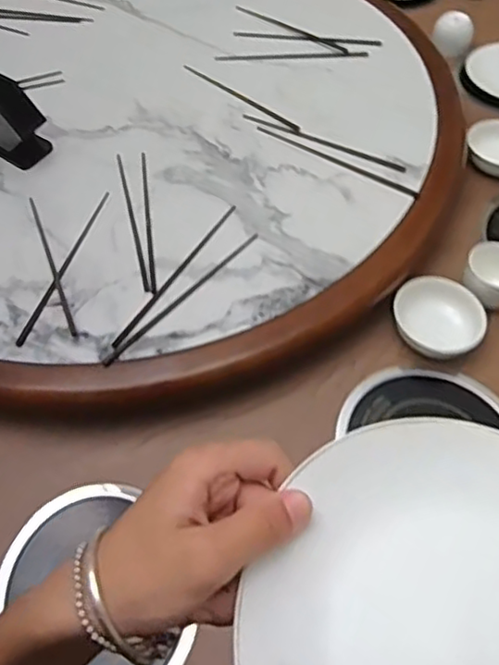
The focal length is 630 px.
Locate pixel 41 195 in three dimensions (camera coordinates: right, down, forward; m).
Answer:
(-0.340, -0.220, 0.984)

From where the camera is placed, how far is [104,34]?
4.055ft

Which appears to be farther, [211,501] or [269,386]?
[269,386]

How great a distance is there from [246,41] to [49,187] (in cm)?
52.8

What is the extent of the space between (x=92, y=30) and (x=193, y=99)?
0.349 metres

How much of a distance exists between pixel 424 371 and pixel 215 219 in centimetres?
35.6

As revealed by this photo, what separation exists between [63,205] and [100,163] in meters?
0.106

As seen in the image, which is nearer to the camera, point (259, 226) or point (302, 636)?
point (302, 636)

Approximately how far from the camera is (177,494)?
30.1cm

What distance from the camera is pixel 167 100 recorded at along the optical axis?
1.116m

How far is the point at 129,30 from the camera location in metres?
1.238

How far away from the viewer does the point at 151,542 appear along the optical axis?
0.292 meters

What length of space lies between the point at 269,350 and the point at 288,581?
1.789ft

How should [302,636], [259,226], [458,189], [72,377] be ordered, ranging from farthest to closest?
[458,189]
[259,226]
[72,377]
[302,636]

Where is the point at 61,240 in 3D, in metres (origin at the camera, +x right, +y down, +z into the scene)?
(-0.283, -0.137, 0.925)

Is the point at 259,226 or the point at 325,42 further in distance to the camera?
the point at 325,42

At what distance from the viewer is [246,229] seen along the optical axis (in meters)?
0.931

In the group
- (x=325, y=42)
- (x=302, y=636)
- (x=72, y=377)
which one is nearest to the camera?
(x=302, y=636)

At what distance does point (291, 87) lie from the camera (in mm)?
1124

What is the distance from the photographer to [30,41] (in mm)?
1261

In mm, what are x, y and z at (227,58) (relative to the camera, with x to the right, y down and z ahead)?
(-40, -538, 1179)

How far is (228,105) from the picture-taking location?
1.090m

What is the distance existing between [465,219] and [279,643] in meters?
0.869
